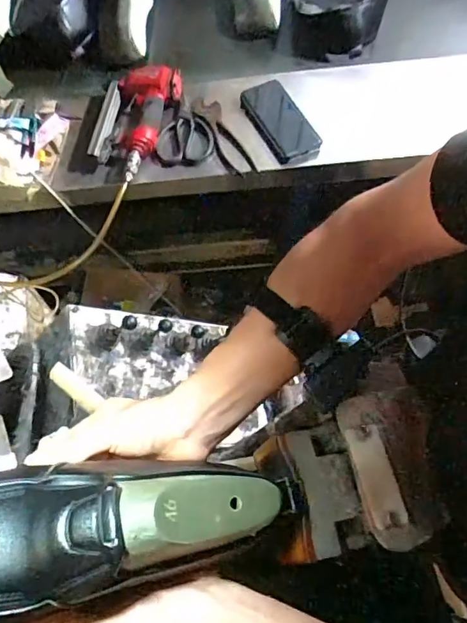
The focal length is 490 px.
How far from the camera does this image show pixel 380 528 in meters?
0.395

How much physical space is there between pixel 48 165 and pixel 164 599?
78.4 centimetres

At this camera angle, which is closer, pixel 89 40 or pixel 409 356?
pixel 409 356

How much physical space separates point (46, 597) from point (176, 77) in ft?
2.874

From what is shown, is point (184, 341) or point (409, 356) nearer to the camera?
point (409, 356)

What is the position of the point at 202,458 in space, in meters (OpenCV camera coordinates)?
(-0.026, 0.127, 0.416)

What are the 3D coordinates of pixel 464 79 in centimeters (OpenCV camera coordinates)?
(41.6, -41.6, 90.1)

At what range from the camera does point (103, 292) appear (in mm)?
1440

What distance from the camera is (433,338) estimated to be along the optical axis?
42.1 cm

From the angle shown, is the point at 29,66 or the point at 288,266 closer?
the point at 288,266

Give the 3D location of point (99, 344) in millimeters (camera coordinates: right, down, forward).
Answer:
(-201, 50, 729)

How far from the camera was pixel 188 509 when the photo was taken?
32.4 cm

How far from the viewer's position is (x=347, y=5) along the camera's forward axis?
1000mm

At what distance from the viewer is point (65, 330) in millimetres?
739

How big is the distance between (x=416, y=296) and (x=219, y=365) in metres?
0.178

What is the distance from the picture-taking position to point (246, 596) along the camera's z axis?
35.3 cm

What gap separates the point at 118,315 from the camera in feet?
2.586

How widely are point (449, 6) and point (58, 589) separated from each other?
1227 mm

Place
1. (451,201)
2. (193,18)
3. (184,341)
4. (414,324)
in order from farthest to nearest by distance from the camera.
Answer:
(193,18) → (184,341) → (414,324) → (451,201)

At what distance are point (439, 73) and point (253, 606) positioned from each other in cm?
93.0

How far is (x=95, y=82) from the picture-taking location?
1.051 m

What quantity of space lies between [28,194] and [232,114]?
397 millimetres

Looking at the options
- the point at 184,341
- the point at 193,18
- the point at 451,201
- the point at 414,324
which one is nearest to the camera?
the point at 451,201
